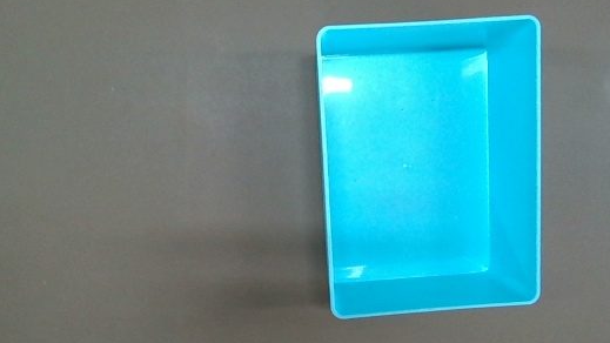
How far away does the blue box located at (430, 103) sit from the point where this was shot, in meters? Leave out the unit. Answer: 0.589
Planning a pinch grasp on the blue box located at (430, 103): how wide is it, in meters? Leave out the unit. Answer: 0.251
